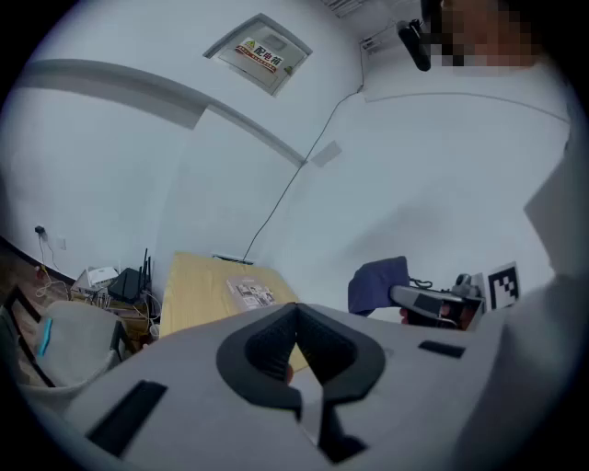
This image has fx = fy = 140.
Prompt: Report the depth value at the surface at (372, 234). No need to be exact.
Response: ~0.56 m.

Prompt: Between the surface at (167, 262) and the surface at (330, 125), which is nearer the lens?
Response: The surface at (167, 262).

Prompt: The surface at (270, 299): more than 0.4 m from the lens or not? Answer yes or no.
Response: Yes.

